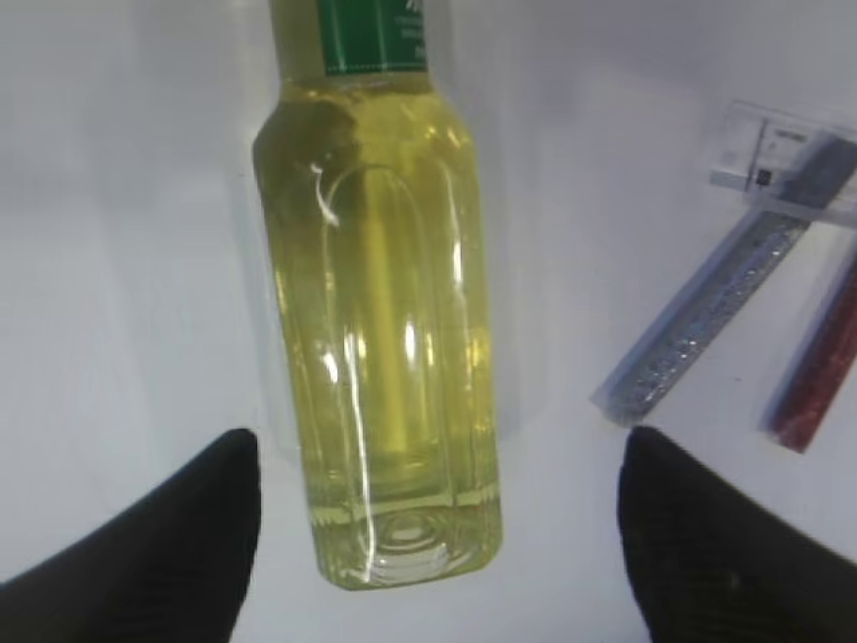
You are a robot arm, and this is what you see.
1. Choose left or right: which side of the bottle located at column 378, row 323 is the hand on in the photo?
(A) left
(B) right
B
2. Horizontally, is the gripper to the left or right of the silver glue stick located at column 710, row 315 in the frame?
(A) right
(B) left
B
3. Moving forward 0.04 m, would the gripper's fingertips stop short of the bottle located at column 378, row 323?
(A) No
(B) Yes
B
